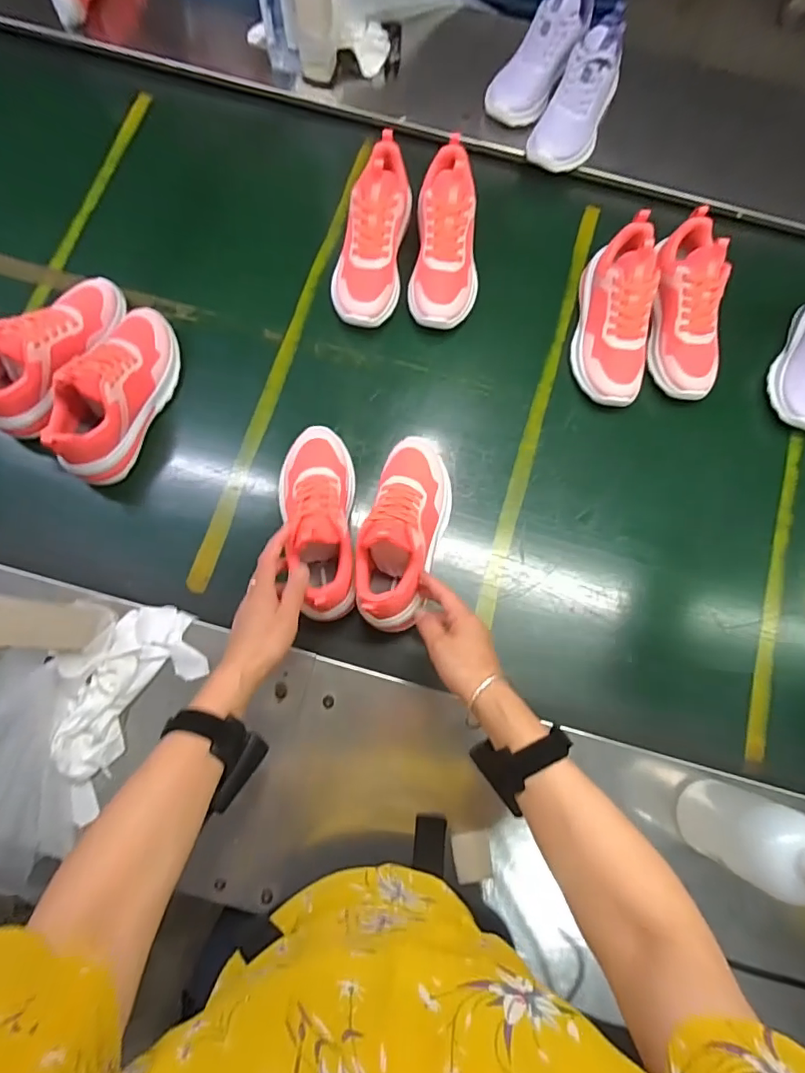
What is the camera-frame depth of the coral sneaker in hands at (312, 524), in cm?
59.0
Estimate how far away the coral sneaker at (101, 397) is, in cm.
63.4
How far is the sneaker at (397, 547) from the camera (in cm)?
59.3
